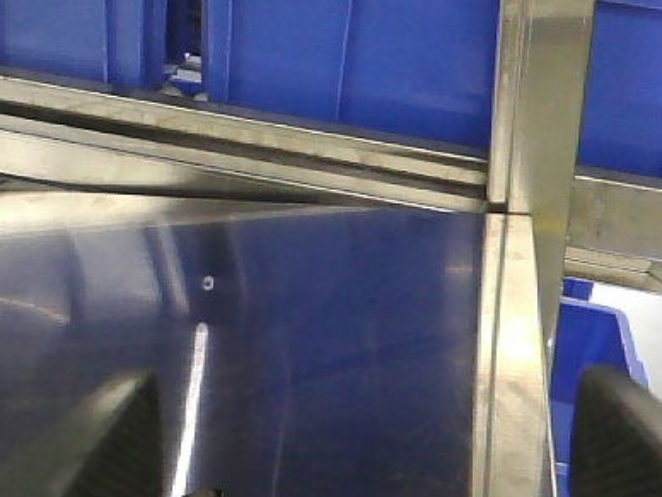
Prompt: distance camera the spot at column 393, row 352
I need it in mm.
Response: 527 millimeters

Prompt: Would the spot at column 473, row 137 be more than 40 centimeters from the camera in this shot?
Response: yep

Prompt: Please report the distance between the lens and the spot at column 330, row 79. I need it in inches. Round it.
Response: 29 inches

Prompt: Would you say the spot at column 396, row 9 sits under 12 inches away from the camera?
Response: nope

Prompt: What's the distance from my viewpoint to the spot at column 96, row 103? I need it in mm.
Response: 732 millimeters

